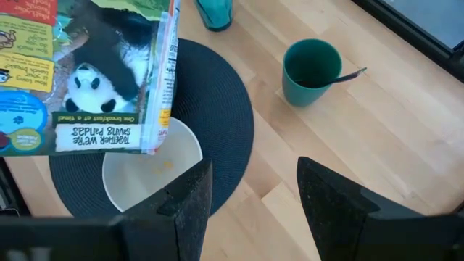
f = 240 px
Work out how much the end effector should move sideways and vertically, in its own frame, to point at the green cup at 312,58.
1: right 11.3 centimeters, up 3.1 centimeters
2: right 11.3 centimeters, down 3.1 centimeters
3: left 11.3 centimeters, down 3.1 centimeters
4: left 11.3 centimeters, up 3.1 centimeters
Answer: 1: right 11.3 centimeters, up 3.1 centimeters
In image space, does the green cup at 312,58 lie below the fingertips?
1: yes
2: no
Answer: 2: no
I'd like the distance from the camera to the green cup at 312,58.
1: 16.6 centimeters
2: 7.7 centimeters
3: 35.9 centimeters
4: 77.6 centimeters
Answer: 3: 35.9 centimeters
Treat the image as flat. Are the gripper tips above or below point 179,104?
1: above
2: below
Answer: 2: below
